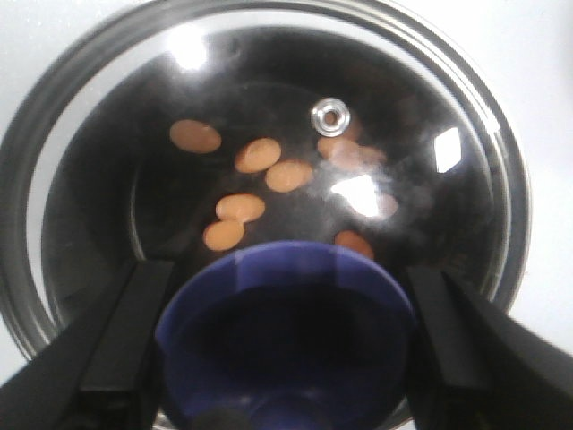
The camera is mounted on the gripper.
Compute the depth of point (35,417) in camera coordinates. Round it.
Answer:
0.06 m
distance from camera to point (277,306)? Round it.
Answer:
0.10 m
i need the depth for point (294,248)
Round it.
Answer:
0.10 m
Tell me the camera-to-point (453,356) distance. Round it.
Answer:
0.08 m
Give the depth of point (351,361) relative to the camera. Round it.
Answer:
0.10 m
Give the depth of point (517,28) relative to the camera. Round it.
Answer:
0.25 m
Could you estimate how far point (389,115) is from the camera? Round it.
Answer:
0.25 m
